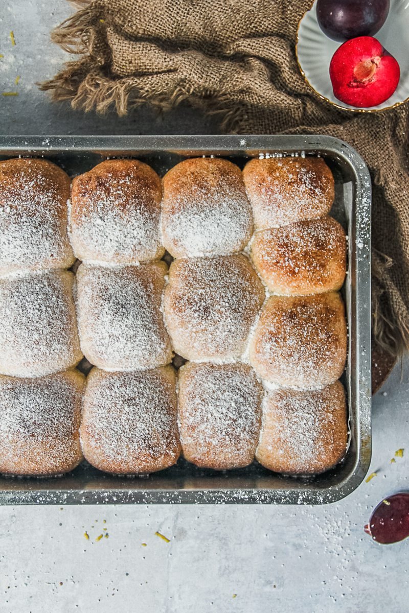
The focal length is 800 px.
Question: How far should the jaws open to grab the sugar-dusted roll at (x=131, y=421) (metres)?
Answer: 0.066 metres

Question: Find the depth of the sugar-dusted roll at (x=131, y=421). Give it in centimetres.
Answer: 51.3 centimetres

